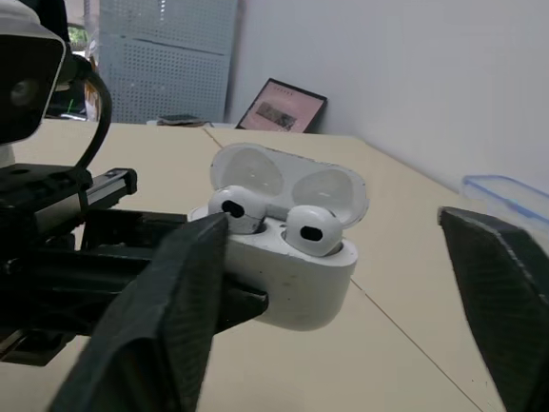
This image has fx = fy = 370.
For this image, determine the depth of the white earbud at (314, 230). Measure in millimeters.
107 millimeters
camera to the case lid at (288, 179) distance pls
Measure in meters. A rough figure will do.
0.12 meters
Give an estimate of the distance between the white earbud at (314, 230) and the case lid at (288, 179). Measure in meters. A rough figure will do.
0.02 meters
